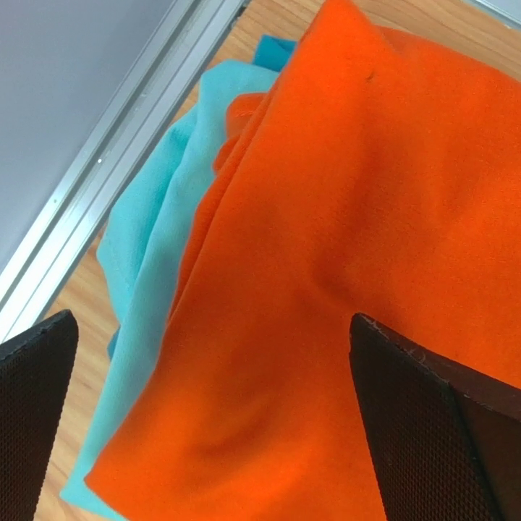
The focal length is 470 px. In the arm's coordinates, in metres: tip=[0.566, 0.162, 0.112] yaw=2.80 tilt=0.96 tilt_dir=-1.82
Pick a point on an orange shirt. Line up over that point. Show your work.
Orange shirt: pixel (441, 250)
Spot straight below the gripper: (227, 319)
Error right in the picture ≈ 0.085 m
Error up in the picture ≈ 0.028 m
Picture right, in the arm's axes = (cos(yaw), sin(yaw)) = (cos(2.80), sin(2.80)) = (-0.942, 0.335)
Picture up, in the arm's axes = (-sin(yaw), cos(yaw)) = (-0.335, -0.942)
Move = error right × picture right + error up × picture up = 0.085 × (-0.942, 0.335) + 0.028 × (-0.335, -0.942) = (-0.089, 0.002) m
Target = tip + move = (0.566, 0.162) + (-0.089, 0.002) = (0.477, 0.164) m
Length of the move = √((-0.089)² + 0.002²) = 0.089 m
Lined up before moving (within 0.02 m)? 0.089 ≥ 0.02, so no
